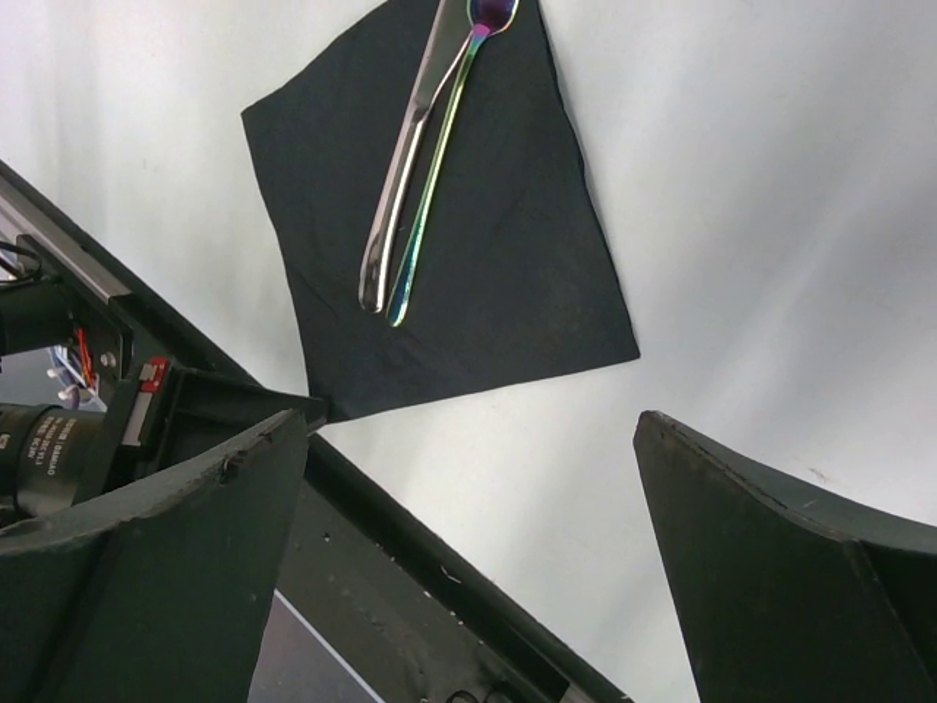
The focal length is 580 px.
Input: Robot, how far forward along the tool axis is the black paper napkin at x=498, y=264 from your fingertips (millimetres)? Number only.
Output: 128
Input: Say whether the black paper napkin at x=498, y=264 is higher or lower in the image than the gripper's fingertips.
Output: higher
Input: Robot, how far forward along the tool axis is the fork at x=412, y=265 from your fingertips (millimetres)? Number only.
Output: 150
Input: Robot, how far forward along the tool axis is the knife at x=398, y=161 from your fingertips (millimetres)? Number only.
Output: 182
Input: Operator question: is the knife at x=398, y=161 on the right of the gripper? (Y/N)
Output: N
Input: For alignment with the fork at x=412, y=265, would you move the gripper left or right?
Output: left
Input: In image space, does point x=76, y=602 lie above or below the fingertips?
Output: below
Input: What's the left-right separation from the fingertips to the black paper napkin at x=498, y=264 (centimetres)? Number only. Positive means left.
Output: -1.3
